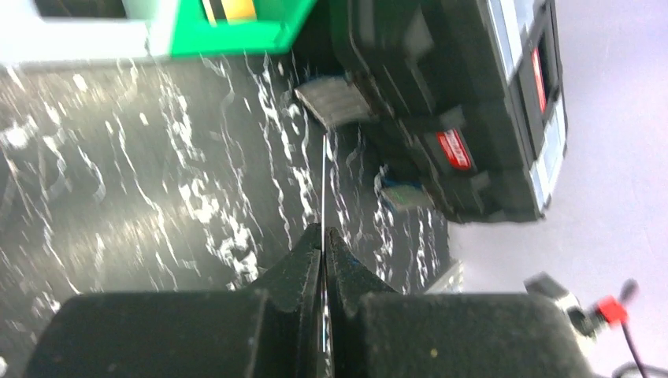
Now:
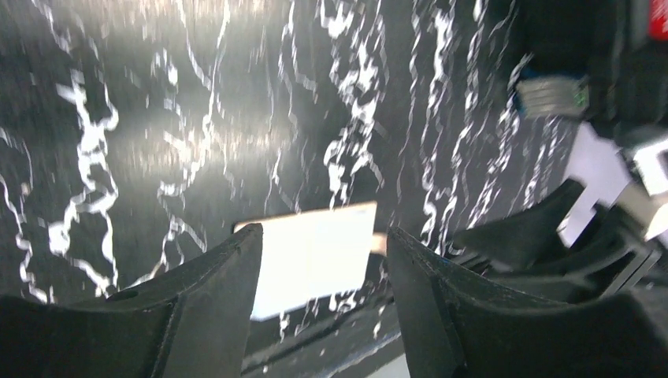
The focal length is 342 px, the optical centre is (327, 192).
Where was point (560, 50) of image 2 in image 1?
[403, 167]
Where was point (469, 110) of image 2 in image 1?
[344, 223]
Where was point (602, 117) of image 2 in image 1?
[447, 211]
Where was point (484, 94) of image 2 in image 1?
[353, 207]
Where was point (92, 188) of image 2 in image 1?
out of view
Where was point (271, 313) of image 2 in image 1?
out of view
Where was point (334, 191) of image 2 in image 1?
hidden
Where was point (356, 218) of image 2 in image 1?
hidden
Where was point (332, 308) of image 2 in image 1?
out of view
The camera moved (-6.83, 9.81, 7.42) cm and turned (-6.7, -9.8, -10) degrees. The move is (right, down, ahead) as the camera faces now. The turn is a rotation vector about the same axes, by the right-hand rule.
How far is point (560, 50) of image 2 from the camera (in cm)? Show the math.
In image 1: (403, 167)
Lens distortion: small
Corrected for the turn = (403, 167) rotated by (6.7, 9.8, 10) degrees = (476, 144)
Parallax in y = 144 - 50 = 94 px
Pixels from centre = 144 - 192 = -48 px
Depth = (focal length * move down - pixels from centre * move ahead) / parallax = (342 * 9.81 - (-48) * 7.42) / 94 = (3355.02 - (-356.16)) / 94 = 3711.18 / 94 = 39.5 cm
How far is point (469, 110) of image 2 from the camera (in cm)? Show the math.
In image 1: (344, 223)
Lens distortion: small
Corrected for the turn = (344, 223) rotated by (6.7, 9.8, 10) degrees = (401, 191)
Parallax in y = 191 - 110 = 81 px
Pixels from centre = 191 - 192 = -1 px
Depth = (focal length * move down - pixels from centre * move ahead) / parallax = (342 * 9.81 - (-1) * 7.42) / 81 = (3355.02 - (-7.42)) / 81 = 3362.44 / 81 = 41.5 cm
